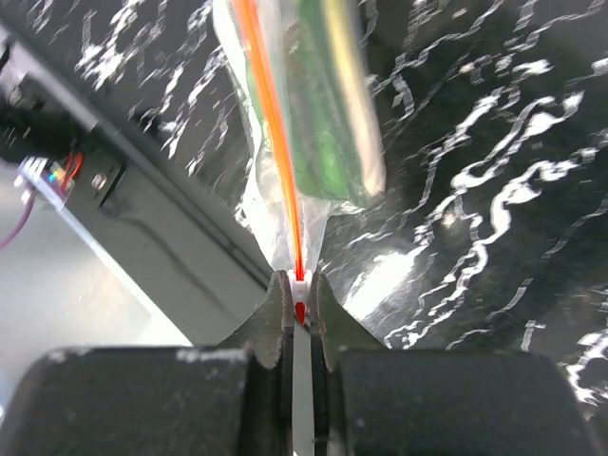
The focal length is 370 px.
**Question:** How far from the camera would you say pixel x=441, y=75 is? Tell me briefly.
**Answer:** The range from the camera to pixel x=441, y=75 is 33.9 centimetres.

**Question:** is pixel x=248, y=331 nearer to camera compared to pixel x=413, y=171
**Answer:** Yes.

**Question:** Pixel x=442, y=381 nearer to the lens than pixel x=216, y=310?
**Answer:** Yes.

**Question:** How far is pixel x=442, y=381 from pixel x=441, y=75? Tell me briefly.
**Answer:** The real-world distance between pixel x=442, y=381 and pixel x=441, y=75 is approximately 36.2 centimetres.

